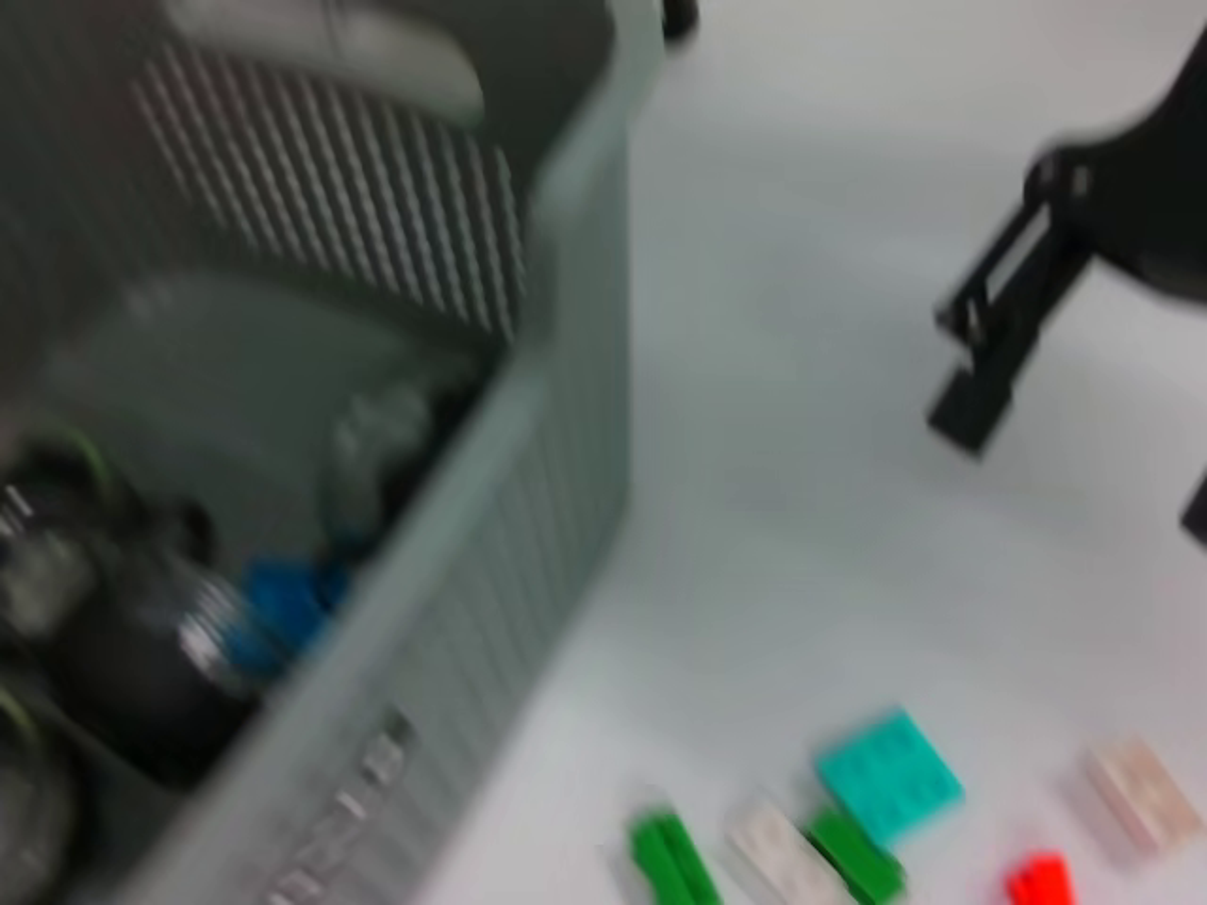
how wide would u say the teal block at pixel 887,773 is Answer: 3.1 centimetres
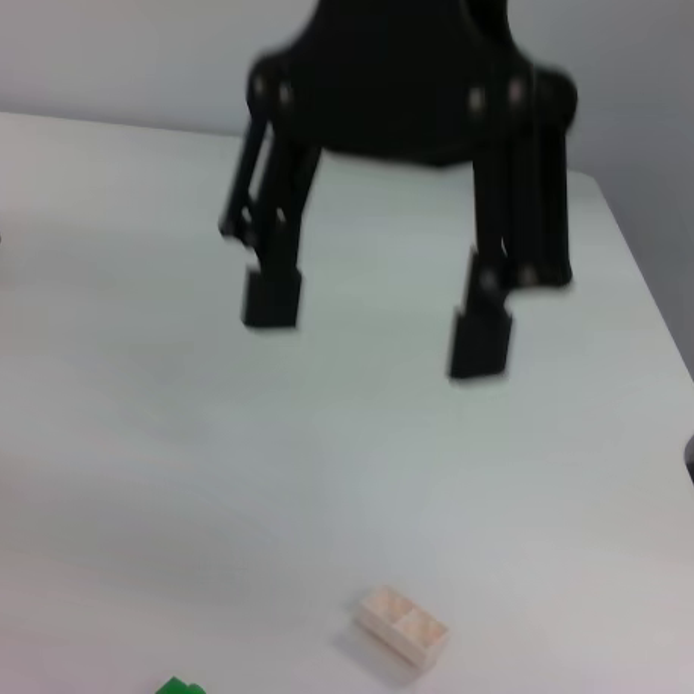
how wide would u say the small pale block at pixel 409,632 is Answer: 1.7 centimetres
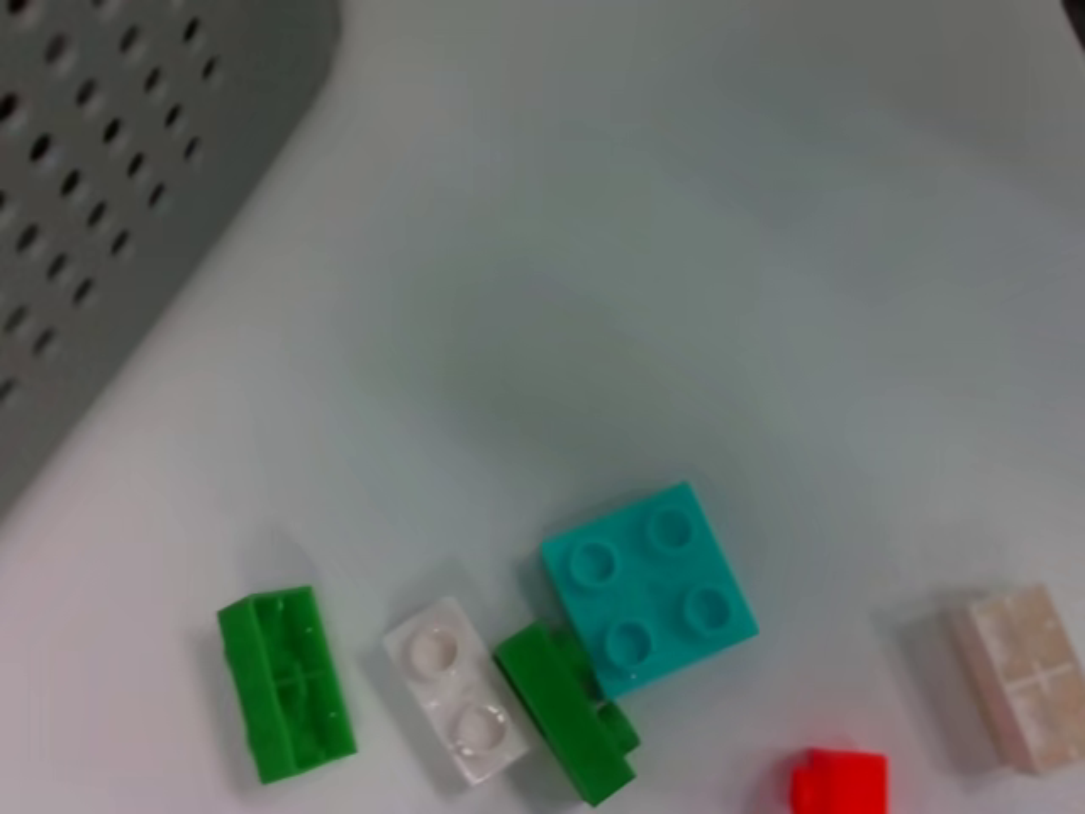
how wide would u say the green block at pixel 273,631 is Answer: 1.6 centimetres
